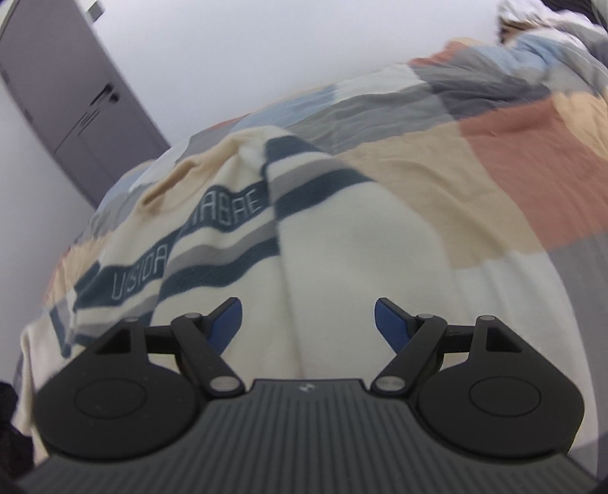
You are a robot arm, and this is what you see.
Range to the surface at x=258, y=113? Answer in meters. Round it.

Roughly 0.71 m.

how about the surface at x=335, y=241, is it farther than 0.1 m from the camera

Yes

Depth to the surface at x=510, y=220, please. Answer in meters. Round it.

Depth: 0.22 m.

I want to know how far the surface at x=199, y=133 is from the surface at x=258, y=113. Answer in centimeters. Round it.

About 24 cm apart.

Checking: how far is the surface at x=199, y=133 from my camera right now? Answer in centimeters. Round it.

It's roughly 82 cm from the lens.

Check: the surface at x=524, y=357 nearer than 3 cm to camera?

No

